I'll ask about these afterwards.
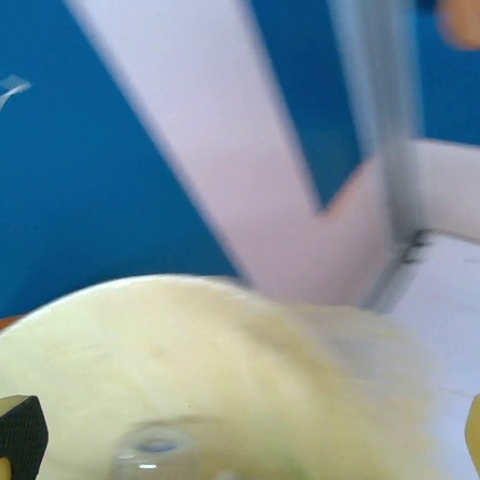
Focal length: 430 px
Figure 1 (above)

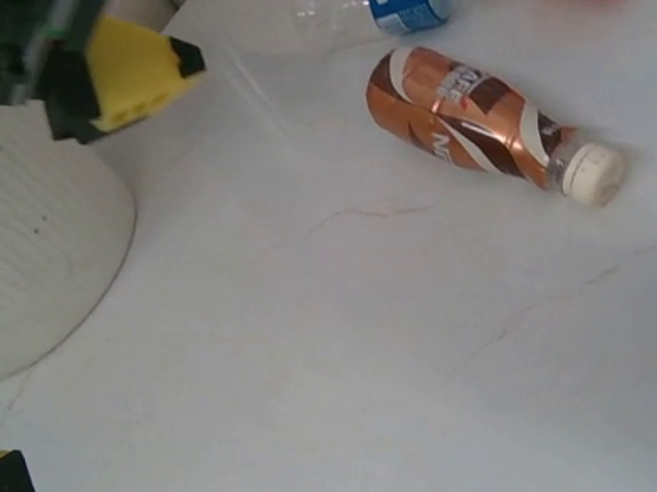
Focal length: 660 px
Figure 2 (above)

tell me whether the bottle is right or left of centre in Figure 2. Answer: right
